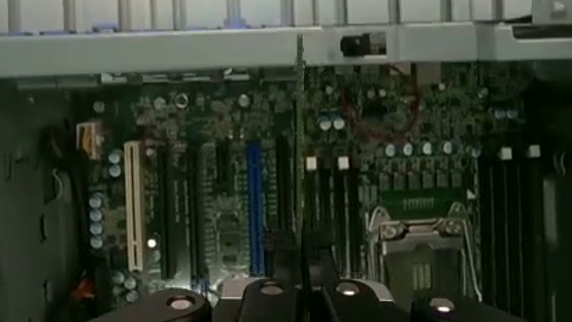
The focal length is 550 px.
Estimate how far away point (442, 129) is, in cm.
39.4
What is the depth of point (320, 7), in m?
0.41
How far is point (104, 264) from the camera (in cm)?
37.2
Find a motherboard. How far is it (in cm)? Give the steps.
Pixel: (200, 167)
Endpoints: (86, 189), (476, 181)
Size in the image = √((476 − 86)² + (189 − 181)²) = 390 px
True size ≈ 27.7 cm
Distance = focal length × true size / size in the image = 550 × 27.7 / 390 = 39.1 cm
